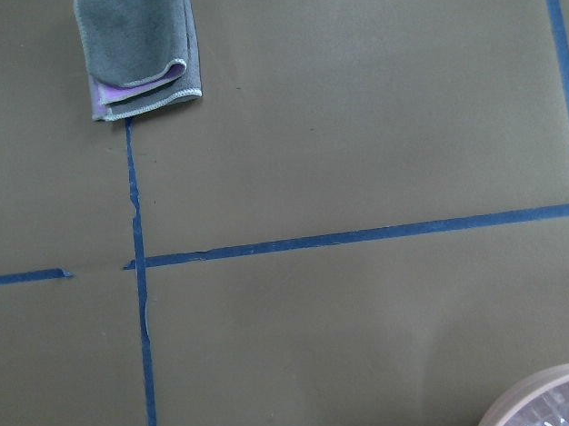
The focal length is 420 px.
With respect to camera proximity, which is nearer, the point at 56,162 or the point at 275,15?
the point at 275,15

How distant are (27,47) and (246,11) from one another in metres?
0.25

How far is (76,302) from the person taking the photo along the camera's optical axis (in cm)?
42.5

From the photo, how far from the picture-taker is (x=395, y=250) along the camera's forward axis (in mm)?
366

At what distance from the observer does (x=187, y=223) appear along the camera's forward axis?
1.335 ft

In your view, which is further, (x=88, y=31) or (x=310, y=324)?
(x=88, y=31)

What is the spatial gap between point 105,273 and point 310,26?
0.31m

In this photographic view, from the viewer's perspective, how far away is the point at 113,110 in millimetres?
421

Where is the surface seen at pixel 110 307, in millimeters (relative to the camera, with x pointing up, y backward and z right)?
(-93, -417, -172)

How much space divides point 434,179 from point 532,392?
0.18m

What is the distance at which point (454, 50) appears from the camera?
0.37 meters

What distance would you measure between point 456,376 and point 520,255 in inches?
4.46

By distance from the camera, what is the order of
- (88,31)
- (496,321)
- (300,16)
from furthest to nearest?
(88,31), (300,16), (496,321)

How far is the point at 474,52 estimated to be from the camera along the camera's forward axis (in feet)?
1.19

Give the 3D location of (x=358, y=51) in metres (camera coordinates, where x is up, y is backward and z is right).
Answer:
(0.149, -0.385, 0.068)

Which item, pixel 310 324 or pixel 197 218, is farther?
pixel 197 218

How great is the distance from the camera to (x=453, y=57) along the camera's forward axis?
368 mm

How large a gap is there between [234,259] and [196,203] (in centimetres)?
6.7

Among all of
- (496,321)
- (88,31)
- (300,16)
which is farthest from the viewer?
(88,31)

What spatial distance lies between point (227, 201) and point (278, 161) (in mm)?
62

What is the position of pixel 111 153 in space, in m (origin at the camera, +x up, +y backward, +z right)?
(0.061, -0.430, -0.176)

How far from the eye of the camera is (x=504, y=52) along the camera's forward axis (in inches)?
14.13

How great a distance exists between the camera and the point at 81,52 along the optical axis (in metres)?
0.45
